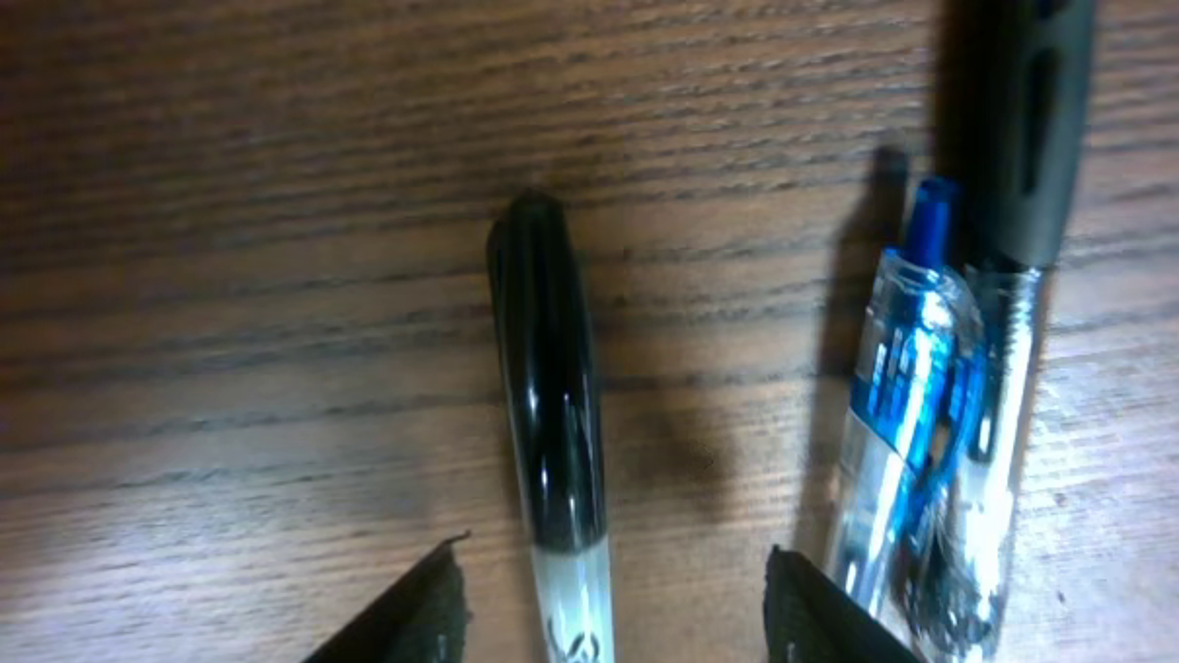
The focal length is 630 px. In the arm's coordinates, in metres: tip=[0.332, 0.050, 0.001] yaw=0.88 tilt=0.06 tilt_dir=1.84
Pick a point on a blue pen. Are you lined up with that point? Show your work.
Blue pen: at (916, 390)
Going straight down, the gripper lands at: (615, 555)
Gap right in the image ≈ 0.042 m
Gap up in the image ≈ 0.029 m
Image right, in the arm's axes = (cos(yaw), sin(yaw)) = (cos(0.88), sin(0.88)) = (0.637, 0.771)
Image up, in the arm's axes = (-sin(yaw), cos(yaw)) = (-0.771, 0.637)
Move = gap right × image right + gap up × image up = 0.042 × (0.637, 0.771) + 0.029 × (-0.771, 0.637) = (0.004, 0.051) m
Goal = tip + move = (0.332, 0.050) + (0.004, 0.051) = (0.336, 0.101) m
Length of the move = √(0.004² + 0.051²) = 0.051 m
Lined up (within 0.02 m)? 0.051 ≥ 0.02, so no
